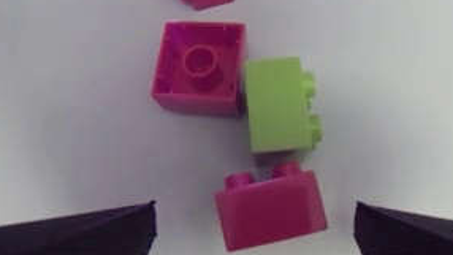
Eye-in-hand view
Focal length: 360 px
A grasp on the lime brick at x=282, y=103 requires a jaw opening of about 0.021 m.
Taking its longest dimension, the lime brick at x=282, y=103 measures about 0.032 m.
The length of the magenta brick at x=270, y=205 is about 0.032 m.
The real width of the magenta brick at x=270, y=205 is roughly 0.020 m.
